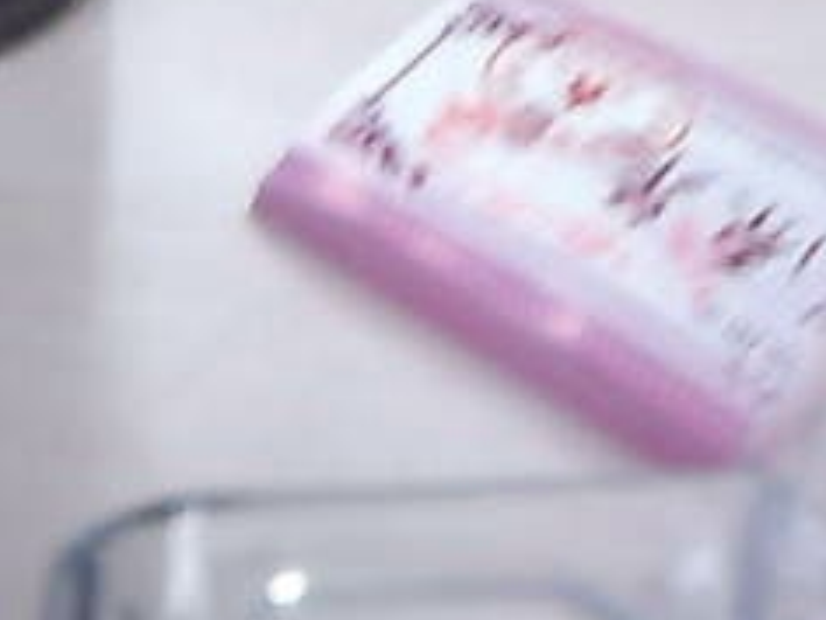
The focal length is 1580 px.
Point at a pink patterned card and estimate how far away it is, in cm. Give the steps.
Pixel: (603, 211)
Endpoints: (351, 85), (821, 335)
Size in pixels = sqrt((821 - 351)^2 + (335 - 85)^2) = 532 px
True size: about 6.7 cm
Depth = focal length * true size / size in pixels = 1580 * 6.7 / 532 = 19.9 cm
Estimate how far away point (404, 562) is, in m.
0.171
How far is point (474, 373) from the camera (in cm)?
19.4
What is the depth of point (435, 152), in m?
0.209
